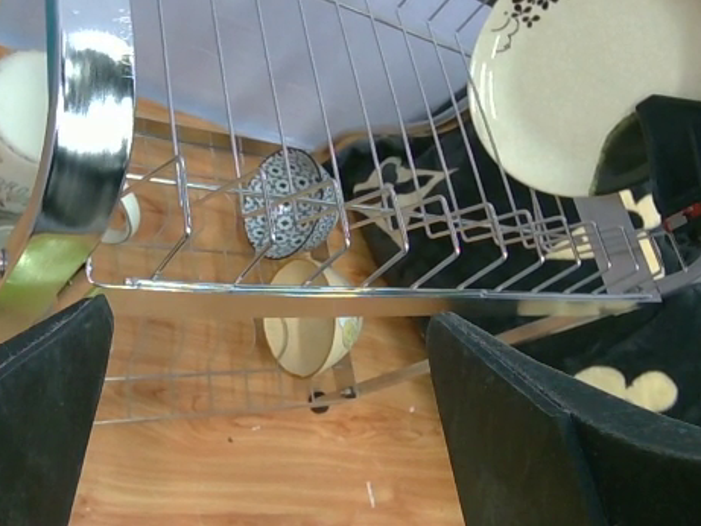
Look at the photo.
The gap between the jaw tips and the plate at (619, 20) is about 33 centimeters.
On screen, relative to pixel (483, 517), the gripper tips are higher.
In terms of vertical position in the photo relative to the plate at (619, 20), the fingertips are further down.
